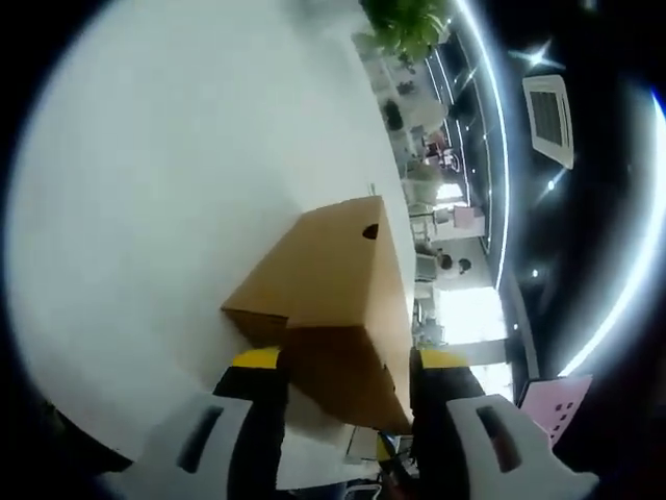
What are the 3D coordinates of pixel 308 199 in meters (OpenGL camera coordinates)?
(-0.044, 0.066, -0.258)

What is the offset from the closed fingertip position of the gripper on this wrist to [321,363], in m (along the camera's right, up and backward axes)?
(-0.012, -0.018, -0.002)

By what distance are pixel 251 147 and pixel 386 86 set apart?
305.0 cm

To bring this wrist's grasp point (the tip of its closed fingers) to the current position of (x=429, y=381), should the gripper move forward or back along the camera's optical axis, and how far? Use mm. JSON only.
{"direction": "back", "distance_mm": 52}

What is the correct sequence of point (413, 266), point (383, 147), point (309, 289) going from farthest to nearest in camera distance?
point (413, 266)
point (383, 147)
point (309, 289)

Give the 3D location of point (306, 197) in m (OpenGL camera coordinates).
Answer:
(-0.046, 0.067, -0.253)

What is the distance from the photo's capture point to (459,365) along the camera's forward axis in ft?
0.264

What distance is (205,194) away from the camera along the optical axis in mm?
130

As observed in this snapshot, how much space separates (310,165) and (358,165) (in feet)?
0.702

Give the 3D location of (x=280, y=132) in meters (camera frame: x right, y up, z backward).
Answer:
(-0.072, 0.135, -0.212)

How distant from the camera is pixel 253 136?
17.4 centimetres

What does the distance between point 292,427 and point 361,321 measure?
7.32 inches

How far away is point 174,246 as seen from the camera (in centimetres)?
10.6

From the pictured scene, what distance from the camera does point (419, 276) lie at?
3103 millimetres

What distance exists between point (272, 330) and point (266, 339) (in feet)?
0.057

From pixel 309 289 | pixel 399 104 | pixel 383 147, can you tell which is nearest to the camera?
pixel 309 289

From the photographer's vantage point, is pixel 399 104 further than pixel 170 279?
Yes

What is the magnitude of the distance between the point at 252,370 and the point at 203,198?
118 millimetres

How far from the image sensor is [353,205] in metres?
0.210

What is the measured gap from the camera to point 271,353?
0.301 feet

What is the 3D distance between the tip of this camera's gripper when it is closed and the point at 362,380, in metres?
0.036

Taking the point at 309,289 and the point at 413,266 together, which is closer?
the point at 309,289

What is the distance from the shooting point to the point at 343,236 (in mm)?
164

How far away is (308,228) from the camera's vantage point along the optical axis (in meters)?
0.203

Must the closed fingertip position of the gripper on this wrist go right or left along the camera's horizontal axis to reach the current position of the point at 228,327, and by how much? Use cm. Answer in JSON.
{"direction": "left", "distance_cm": 8.2}

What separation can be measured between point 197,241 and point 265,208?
3.09 inches

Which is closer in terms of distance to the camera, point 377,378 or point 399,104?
point 377,378
